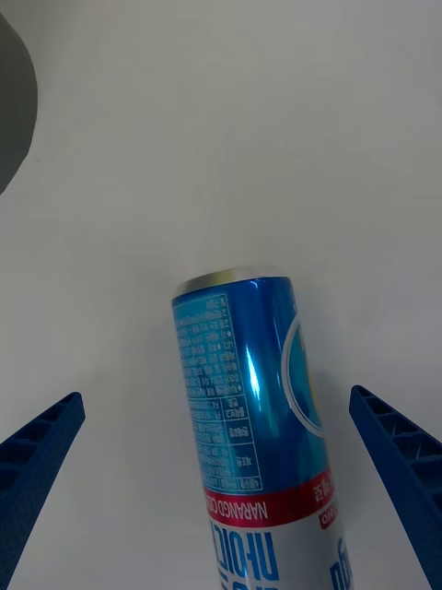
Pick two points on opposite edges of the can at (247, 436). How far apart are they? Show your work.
True span ~ 4.9 cm
Endpoints: (196, 446), (321, 423)
Span in pixels = sqrt((321 - 196)**2 + (446 - 423)**2) = 127 px
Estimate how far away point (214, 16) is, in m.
0.204
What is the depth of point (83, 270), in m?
0.205
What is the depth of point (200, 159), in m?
0.197
